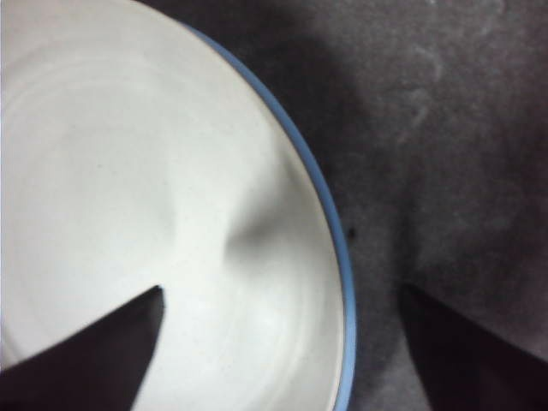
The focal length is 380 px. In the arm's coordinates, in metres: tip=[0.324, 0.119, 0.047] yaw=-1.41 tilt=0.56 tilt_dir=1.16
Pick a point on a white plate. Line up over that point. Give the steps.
White plate: at (152, 170)
Where the gripper would land: (295, 289)
Gap right in the image: about -0.063 m
Gap up in the image: about 0.040 m
Image right, in the arm's axes = (cos(yaw), sin(yaw)) = (cos(-1.41), sin(-1.41)) = (0.160, -0.987)
Image up, in the arm's axes = (-sin(yaw), cos(yaw)) = (0.987, 0.160)
Move = gap right * image right + gap up * image up = -0.063 * (0.160, -0.987) + 0.040 * (0.987, 0.160) = (0.029, 0.069) m
Goal = tip + move = (0.324, 0.119) + (0.029, 0.069) = (0.353, 0.188) m
Distance to move = sqrt(0.029^2 + 0.069^2) = 0.075 m
Lined up already (within 0.02 m)? 0.075 >= 0.02, so no
